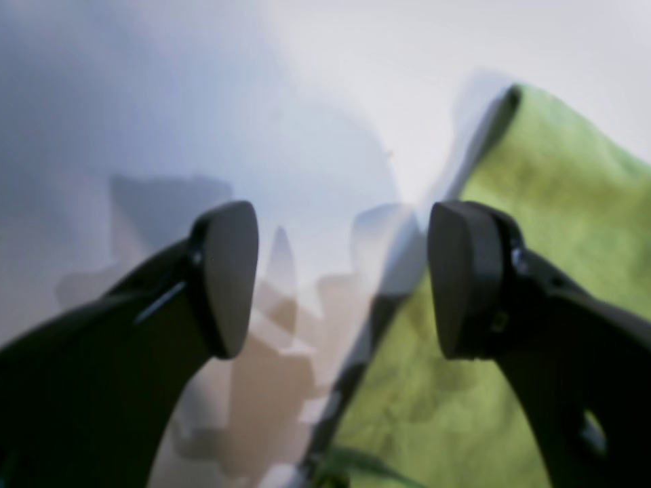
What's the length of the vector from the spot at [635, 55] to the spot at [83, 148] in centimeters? I'd say 22.8 centimetres.
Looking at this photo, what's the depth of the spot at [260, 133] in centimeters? I'd estimate 15.7 centimetres.
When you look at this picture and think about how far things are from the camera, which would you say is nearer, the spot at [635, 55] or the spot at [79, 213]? The spot at [635, 55] is closest.
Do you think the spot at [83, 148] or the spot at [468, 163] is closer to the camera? The spot at [468, 163], I think.
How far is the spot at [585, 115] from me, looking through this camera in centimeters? Close to 13.3 centimetres.
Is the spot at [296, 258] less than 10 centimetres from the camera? no
